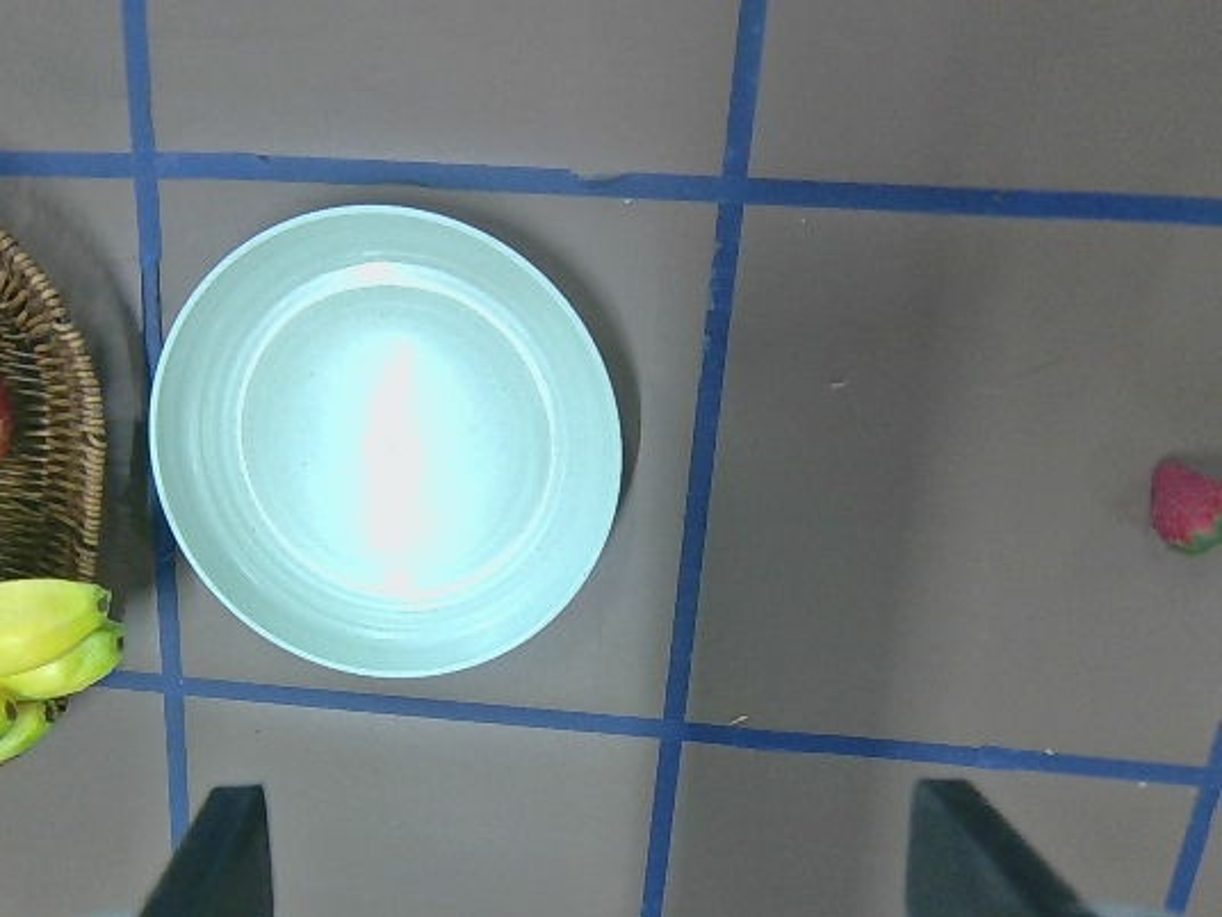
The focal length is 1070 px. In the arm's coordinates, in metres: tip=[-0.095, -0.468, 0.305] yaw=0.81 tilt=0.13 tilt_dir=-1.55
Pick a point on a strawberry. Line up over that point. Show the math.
Strawberry: at (1184, 496)
Spot straight below the gripper: (616, 436)
Error right in the picture ~ 0.221 m
Error up in the picture ~ -0.025 m
Picture right, in the arm's axes = (cos(yaw), sin(yaw)) = (cos(0.81), sin(0.81)) = (0.689, 0.724)
Picture up, in the arm's axes = (-sin(yaw), cos(yaw)) = (-0.724, 0.689)
Move = error right * picture right + error up * picture up = 0.221 * (0.689, 0.724) + (-0.025) * (-0.724, 0.689) = (0.170, 0.143) m
Target = tip + move = (-0.095, -0.468) + (0.170, 0.143) = (0.075, -0.325) m
Length of the move = sqrt(0.170**2 + 0.143**2) = 0.222 m
Lined up already (within 0.02 m)? 0.222 >= 0.02, so no
